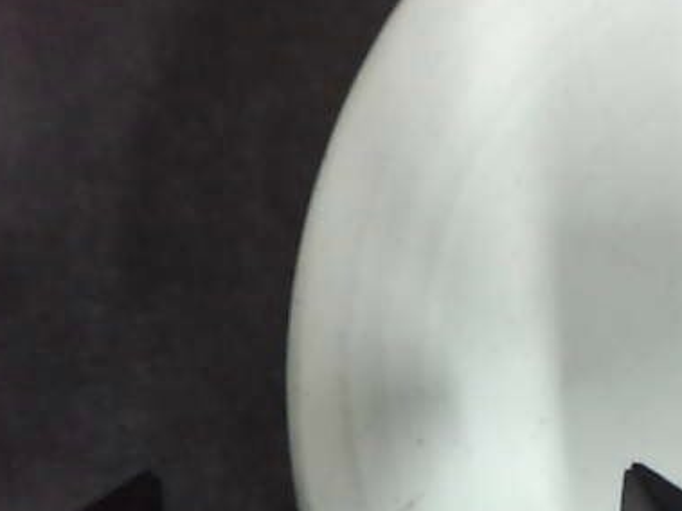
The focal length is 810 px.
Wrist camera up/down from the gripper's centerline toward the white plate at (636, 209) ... up
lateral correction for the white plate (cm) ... right: 4.4
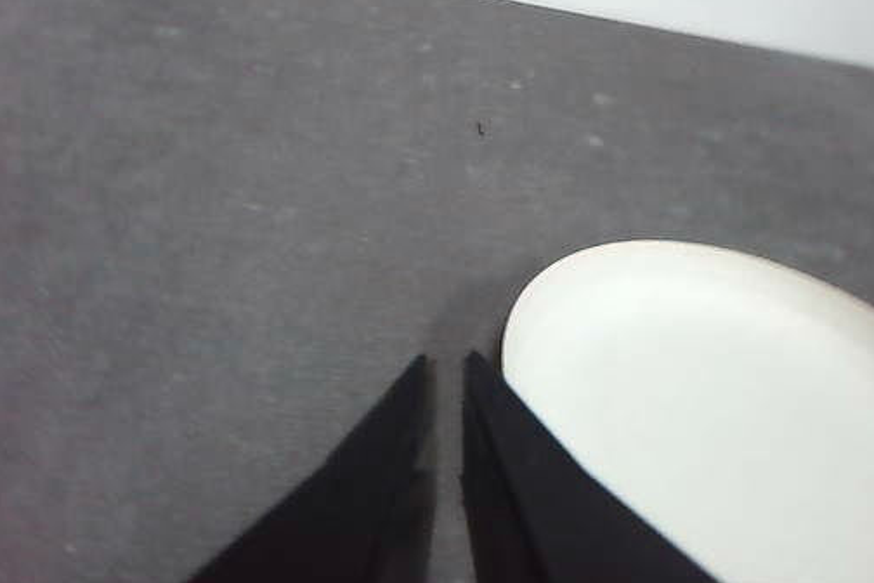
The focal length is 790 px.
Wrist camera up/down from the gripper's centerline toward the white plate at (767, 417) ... down
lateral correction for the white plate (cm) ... right: 12.5
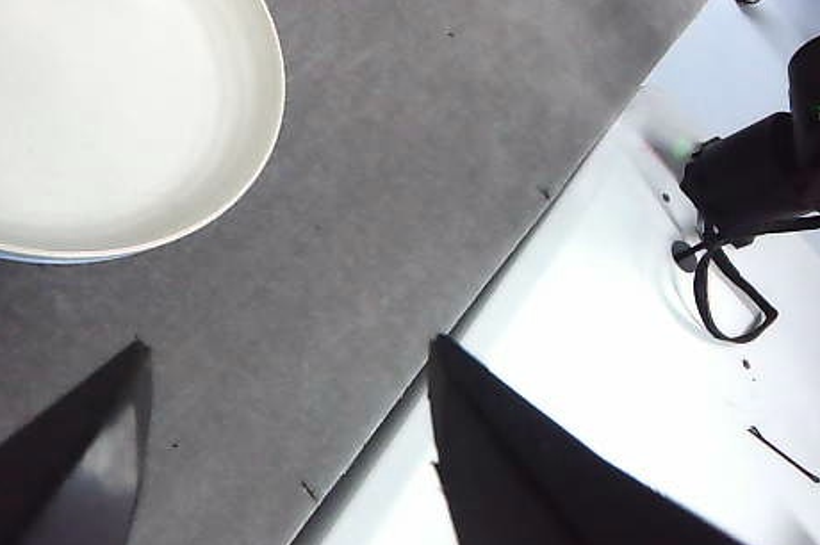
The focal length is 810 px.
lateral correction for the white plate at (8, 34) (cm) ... left: 12.0
